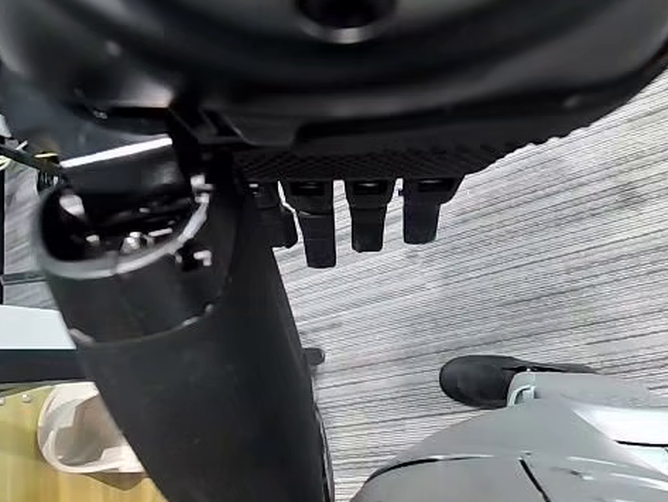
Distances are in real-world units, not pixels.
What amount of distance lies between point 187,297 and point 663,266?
24.42 inches

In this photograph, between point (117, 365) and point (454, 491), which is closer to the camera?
point (117, 365)

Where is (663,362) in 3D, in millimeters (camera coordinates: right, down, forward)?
(382, 131, 501)

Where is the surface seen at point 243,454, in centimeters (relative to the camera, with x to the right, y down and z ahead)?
(-1.5, 3.3, 6.7)

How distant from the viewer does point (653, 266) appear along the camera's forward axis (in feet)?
1.725

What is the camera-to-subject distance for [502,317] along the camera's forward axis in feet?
1.898

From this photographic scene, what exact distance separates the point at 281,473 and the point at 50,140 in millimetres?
61

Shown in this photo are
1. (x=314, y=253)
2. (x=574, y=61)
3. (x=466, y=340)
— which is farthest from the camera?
(x=466, y=340)

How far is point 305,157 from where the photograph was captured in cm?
6.7

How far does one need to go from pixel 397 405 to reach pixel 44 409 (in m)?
0.453

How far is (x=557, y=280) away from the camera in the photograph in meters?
0.563

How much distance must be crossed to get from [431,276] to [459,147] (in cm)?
57.8

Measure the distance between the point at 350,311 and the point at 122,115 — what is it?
2.062 feet

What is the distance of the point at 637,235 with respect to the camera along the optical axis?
0.539m

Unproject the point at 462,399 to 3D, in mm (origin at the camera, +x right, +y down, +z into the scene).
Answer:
(167, 194, 549)

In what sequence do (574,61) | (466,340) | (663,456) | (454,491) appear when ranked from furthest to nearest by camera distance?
1. (466,340)
2. (663,456)
3. (454,491)
4. (574,61)

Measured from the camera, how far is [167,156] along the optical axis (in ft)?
0.178

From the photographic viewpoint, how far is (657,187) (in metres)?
0.543

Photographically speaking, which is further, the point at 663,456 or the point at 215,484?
the point at 663,456

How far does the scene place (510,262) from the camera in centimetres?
59.0

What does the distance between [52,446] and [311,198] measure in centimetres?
45.2

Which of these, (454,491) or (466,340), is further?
(466,340)

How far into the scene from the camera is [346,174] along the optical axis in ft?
0.250
